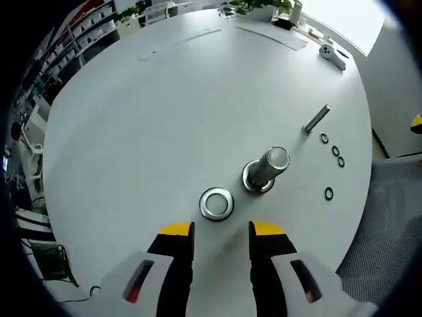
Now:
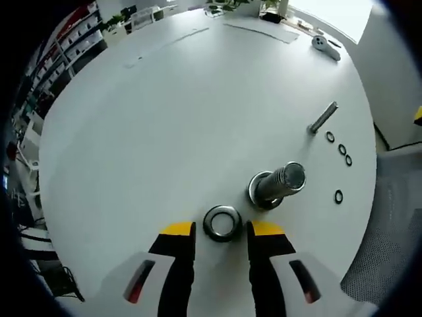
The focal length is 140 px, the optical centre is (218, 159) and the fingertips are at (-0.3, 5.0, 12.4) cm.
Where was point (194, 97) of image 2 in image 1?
[201, 93]
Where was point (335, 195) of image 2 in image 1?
[325, 191]
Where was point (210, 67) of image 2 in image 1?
[218, 67]
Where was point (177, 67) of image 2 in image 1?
[188, 64]
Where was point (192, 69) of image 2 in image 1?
[202, 68]
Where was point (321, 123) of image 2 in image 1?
[314, 124]
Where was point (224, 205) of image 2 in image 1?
[218, 187]
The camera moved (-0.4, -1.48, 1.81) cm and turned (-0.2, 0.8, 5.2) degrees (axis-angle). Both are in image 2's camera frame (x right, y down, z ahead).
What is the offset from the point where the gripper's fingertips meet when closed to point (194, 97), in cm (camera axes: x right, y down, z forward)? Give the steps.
Same point in image 1: (201, 93)
Lens distortion: small
Without the rotation = (201, 93) rotated by (0.2, -0.8, -5.2) degrees = (193, 94)
Parallax in y = 94 - 97 = -3 px, too small to triangulate
Depth ≈ 17.7 cm
Right of the camera ≈ -3.2 cm
Down from the camera ≈ -8.6 cm
Offset = (right, down, depth) - fingertips = (-3.2, -8.6, 17.7) - (-0.3, 5.0, 12.4) = (-2.9, -13.6, 5.3) cm
Between the fingers? no
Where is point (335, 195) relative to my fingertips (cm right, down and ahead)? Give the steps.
Same point in image 1: (325, 191)
Lens distortion: too large to triangulate
Depth ≈ 13.0 cm
Right of the camera ≈ 15.4 cm
Down from the camera ≈ 4.6 cm
Offset = (right, down, depth) - fingertips = (15.4, 4.6, 13.0) - (-0.3, 5.0, 12.4) = (15.7, -0.4, 0.6) cm
Between the fingers? no
